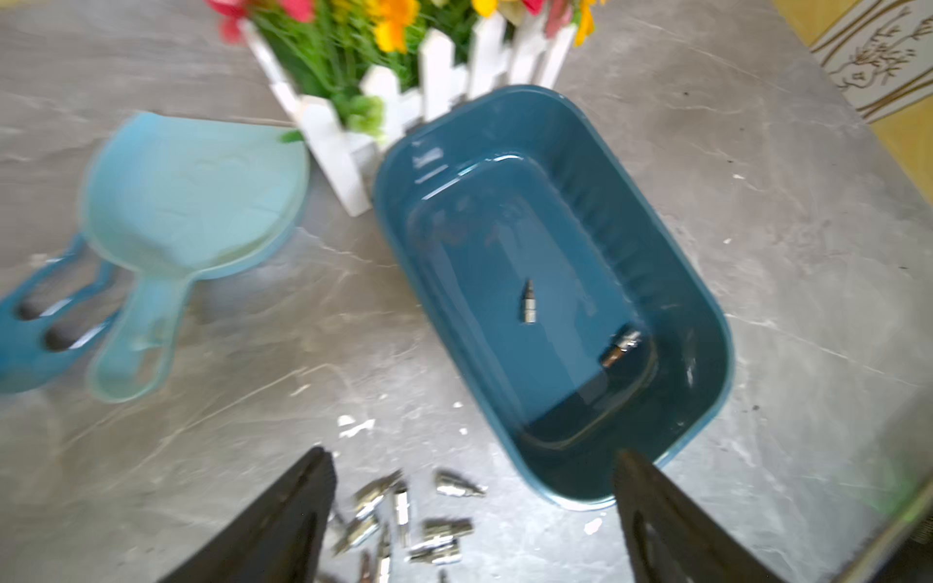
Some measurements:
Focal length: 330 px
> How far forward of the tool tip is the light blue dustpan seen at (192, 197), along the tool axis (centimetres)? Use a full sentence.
In the pointing direction, the distance still to close between the jaws and the light blue dustpan seen at (192, 197) is 19.4 centimetres.
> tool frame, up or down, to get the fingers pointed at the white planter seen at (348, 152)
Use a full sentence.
In the tool frame, pointing straight at the white planter seen at (348, 152) requires the gripper to move up.
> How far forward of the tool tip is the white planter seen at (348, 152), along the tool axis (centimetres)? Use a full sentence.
In the pointing direction, the distance still to close between the jaws and the white planter seen at (348, 152) is 14.7 centimetres.
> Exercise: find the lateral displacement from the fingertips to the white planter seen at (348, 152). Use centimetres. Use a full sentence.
The lateral offset of the white planter seen at (348, 152) from the gripper fingertips is 7.3 centimetres left.
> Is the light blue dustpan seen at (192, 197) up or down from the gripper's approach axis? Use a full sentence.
To aim directly at the light blue dustpan seen at (192, 197), the end effector must shift, in its own frame, up.
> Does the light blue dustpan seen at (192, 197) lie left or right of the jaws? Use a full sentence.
Horizontally, the light blue dustpan seen at (192, 197) is offset from the gripper to the left.
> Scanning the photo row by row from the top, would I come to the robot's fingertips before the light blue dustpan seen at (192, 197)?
No.
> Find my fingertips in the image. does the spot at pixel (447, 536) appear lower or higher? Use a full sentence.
The spot at pixel (447, 536) is lower in the image.
